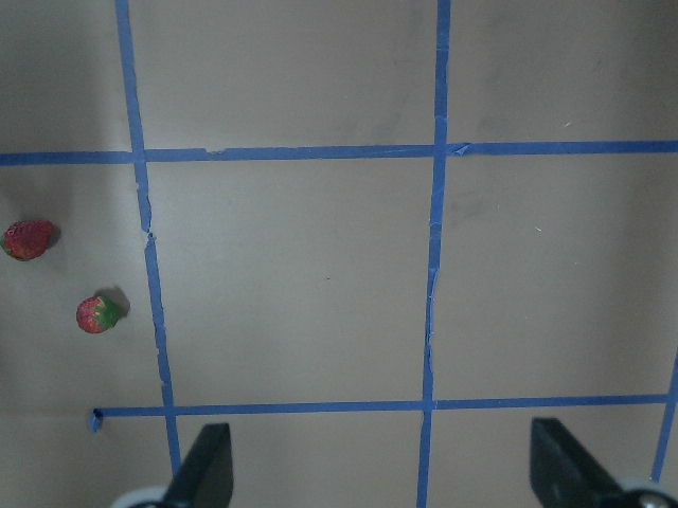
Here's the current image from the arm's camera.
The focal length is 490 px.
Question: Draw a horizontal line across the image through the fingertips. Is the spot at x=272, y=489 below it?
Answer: yes

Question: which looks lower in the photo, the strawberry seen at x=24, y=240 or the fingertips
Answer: the fingertips

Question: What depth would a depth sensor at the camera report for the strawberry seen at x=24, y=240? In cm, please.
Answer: ~38cm

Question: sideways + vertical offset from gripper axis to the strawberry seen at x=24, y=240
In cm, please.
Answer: 26cm to the left, 5cm up

